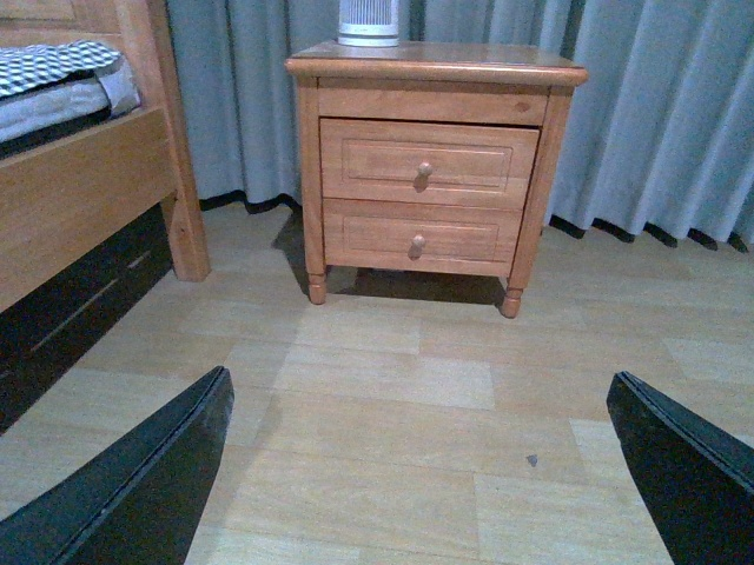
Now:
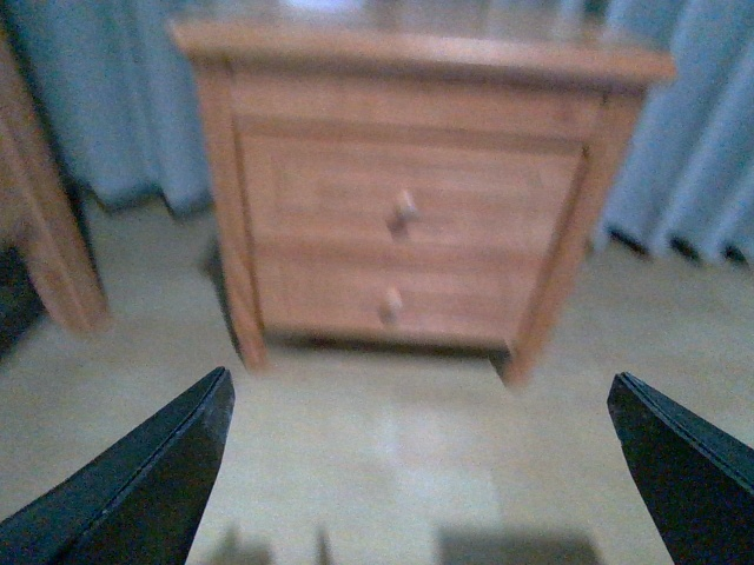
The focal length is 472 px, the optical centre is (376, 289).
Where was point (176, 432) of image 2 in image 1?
on the gripper
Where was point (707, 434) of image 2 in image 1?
on the gripper
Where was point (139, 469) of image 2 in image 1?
on the gripper
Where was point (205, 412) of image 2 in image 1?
on the gripper
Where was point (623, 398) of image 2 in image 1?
on the gripper
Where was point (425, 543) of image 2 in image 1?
out of view
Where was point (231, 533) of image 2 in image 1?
out of view
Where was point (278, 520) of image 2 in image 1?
out of view
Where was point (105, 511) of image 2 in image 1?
on the gripper
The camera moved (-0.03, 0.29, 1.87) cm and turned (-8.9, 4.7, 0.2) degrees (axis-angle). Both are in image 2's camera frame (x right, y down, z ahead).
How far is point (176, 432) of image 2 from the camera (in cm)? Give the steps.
Same point in image 1: it moves with the camera, so can't triangulate
Depth by eye ≈ 7.8 cm
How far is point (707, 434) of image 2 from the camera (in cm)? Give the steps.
Same point in image 1: it moves with the camera, so can't triangulate
Depth by eye ≈ 7.8 cm
